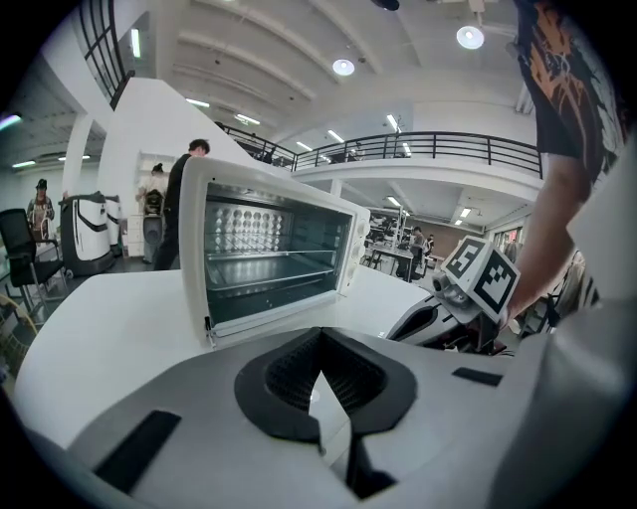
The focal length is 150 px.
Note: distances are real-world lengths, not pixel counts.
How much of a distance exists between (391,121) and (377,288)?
5243mm

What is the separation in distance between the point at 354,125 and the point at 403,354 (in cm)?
575.1

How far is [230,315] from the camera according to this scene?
253 mm

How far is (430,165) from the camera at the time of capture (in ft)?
8.37

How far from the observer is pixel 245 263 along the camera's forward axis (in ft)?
1.31

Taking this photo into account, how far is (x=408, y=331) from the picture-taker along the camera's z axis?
194mm

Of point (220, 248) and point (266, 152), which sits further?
point (266, 152)

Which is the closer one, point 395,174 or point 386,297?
point 386,297

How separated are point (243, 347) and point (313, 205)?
0.855ft

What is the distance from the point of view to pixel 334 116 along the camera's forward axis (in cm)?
368.9

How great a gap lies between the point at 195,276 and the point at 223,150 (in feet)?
13.27

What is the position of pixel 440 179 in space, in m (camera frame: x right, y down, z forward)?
(2.648, -1.610, 2.517)

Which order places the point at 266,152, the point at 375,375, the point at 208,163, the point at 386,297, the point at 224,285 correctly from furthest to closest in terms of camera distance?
1. the point at 266,152
2. the point at 386,297
3. the point at 224,285
4. the point at 208,163
5. the point at 375,375

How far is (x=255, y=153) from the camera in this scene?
441.4 centimetres

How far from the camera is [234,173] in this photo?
16.3 cm

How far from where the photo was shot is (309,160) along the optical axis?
5.24 meters

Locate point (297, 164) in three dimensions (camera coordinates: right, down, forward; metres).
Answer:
(-0.859, -3.691, 5.639)

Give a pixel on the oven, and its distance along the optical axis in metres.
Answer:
(270, 254), 0.497 metres
